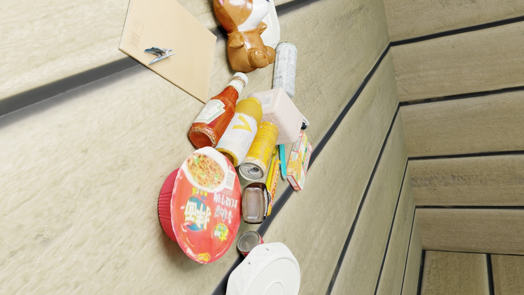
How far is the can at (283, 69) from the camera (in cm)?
100.0
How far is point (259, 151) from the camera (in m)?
0.795
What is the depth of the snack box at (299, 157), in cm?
107.7
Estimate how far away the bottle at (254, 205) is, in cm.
78.6
